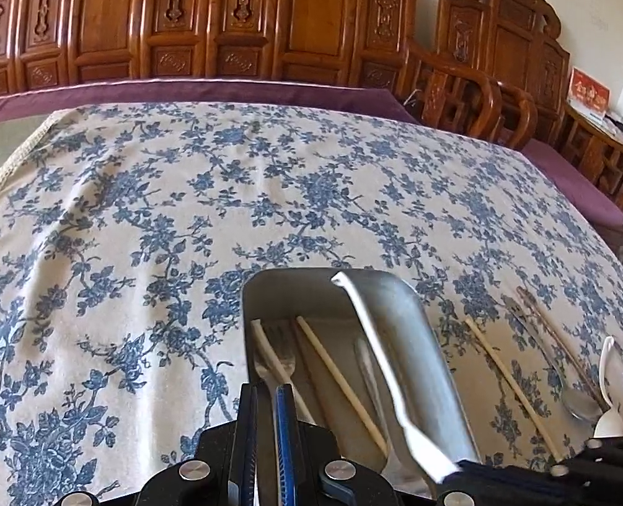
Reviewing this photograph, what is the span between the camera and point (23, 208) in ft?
1.093

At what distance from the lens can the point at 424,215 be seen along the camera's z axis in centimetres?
44.8

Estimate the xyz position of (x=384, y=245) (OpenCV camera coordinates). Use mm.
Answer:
(74, -8, 383)

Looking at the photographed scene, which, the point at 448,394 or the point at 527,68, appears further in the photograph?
the point at 527,68

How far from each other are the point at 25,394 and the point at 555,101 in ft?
6.306

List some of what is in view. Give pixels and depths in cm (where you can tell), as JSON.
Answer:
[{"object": "tray", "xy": [445, 401], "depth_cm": 20.2}, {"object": "pale chopstick", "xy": [340, 382], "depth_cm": 24.8}, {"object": "metal spoon", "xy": [578, 404], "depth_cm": 26.9}, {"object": "white fork", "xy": [278, 360]}, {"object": "dark wooden chopstick", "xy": [553, 332], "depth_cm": 33.6}, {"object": "white ladle-type spoon", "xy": [610, 424]}]

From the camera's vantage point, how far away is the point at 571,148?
1.332 metres

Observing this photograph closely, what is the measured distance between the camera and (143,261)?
30.4 centimetres

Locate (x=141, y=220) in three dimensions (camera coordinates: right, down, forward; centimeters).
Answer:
(-16.3, -3.4, 34.3)

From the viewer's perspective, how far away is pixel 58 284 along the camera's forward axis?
266 millimetres

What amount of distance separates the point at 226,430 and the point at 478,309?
12.14 inches

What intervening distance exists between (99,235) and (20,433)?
0.201 m

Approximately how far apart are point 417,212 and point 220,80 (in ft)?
3.028

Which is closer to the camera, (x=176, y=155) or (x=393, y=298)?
(x=393, y=298)

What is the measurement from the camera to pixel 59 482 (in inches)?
6.11

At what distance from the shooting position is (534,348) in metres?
0.317

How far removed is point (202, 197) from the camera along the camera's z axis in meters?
0.392

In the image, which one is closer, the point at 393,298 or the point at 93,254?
the point at 393,298
